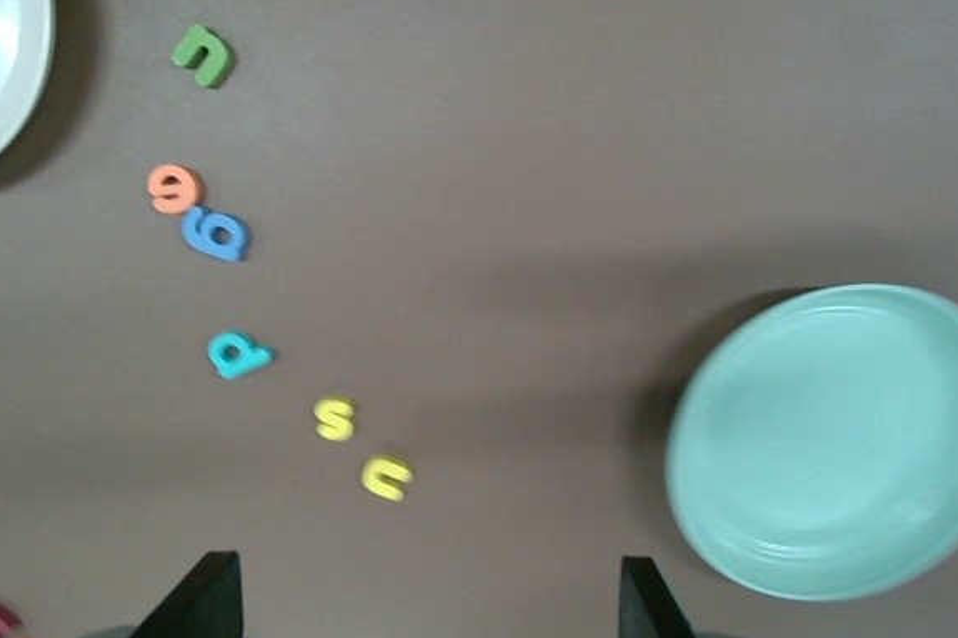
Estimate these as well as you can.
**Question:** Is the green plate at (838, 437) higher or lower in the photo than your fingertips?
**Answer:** higher

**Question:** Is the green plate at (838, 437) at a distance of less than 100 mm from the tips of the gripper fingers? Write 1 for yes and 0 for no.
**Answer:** 0

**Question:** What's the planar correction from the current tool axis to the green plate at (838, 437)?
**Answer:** right by 231 mm, down by 28 mm

